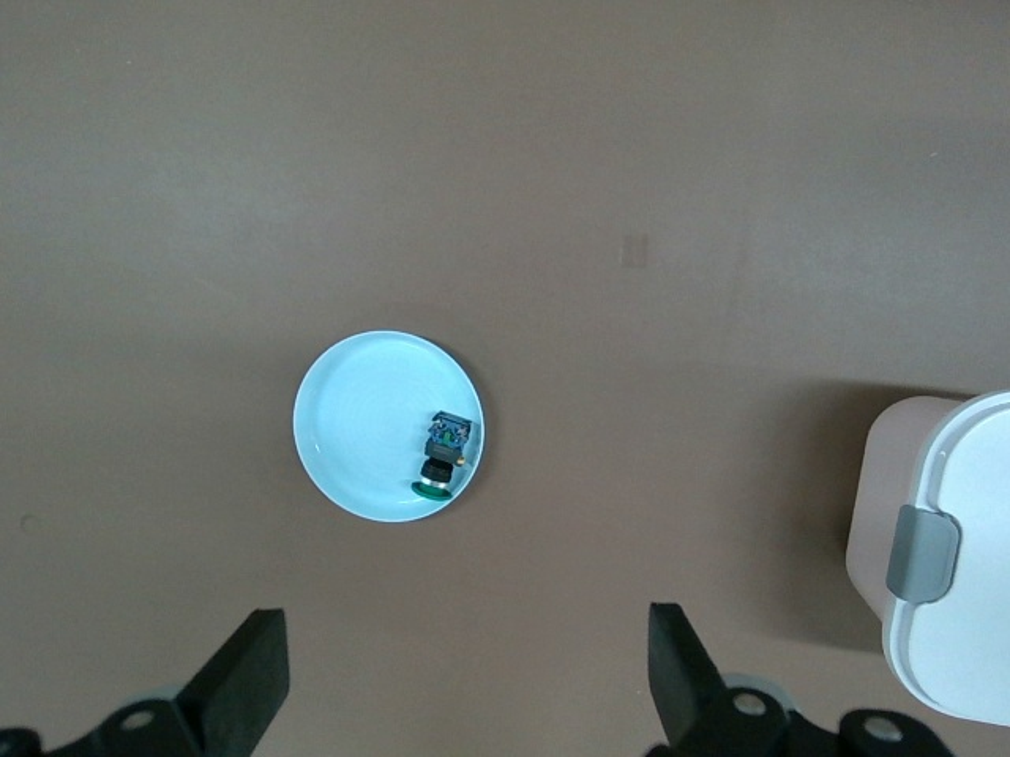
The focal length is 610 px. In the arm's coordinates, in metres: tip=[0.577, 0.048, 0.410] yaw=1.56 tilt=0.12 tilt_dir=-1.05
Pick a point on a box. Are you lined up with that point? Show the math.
Box: pixel (963, 600)
Where the gripper would land: (544, 385)
Offset right in the image ≈ 0.301 m
Offset up in the image ≈ -0.134 m
Image right, in the arm's axes = (cos(yaw), sin(yaw)) = (cos(1.56), sin(1.56)) = (0.011, 1.000)
Image up, in the arm's axes = (-sin(yaw), cos(yaw)) = (-1.000, 0.011)
Move = offset right × image right + offset up × image up = 0.301 × (0.011, 1.000) + (-0.134) × (-1.000, 0.011) = (0.137, 0.300) m
New position = tip + move = (0.577, 0.048) + (0.137, 0.300) = (0.714, 0.348) m
Distance to move = √(0.137² + 0.300²) = 0.330 m
Lined up (within 0.02 m)? 0.330 ≥ 0.02, so no
